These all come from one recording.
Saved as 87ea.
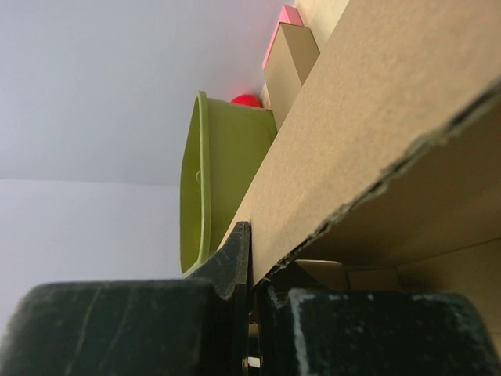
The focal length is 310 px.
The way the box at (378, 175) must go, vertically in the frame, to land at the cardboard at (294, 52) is up.
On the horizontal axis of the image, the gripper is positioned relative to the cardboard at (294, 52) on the left.
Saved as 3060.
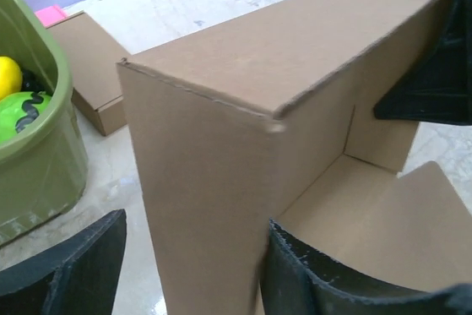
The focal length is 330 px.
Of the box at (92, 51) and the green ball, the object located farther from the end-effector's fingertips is the box.
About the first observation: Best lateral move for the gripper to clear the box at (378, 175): left.
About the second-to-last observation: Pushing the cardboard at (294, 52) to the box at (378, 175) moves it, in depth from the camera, closer
